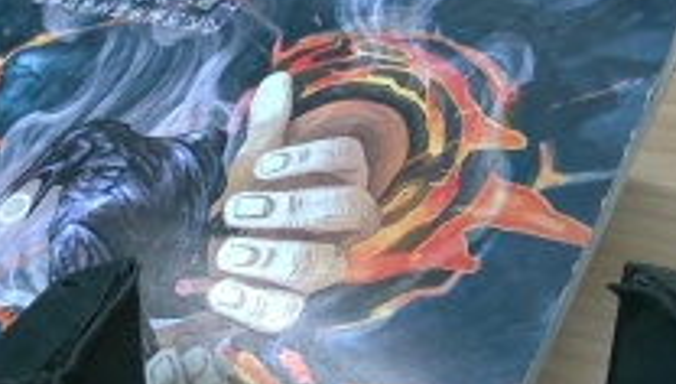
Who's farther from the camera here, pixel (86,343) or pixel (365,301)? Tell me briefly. Pixel (365,301) is further away.
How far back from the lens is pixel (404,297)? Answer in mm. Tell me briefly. Somewhere near 101 millimeters.
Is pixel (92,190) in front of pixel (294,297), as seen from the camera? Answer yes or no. no
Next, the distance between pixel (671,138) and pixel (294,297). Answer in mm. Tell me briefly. approx 108 millimeters
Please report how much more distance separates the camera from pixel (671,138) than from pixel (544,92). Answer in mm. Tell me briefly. Something like 51 millimeters.
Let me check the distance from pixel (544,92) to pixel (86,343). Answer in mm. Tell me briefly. Close to 81 millimeters.
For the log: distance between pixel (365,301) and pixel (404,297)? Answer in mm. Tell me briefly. About 6 millimeters apart.
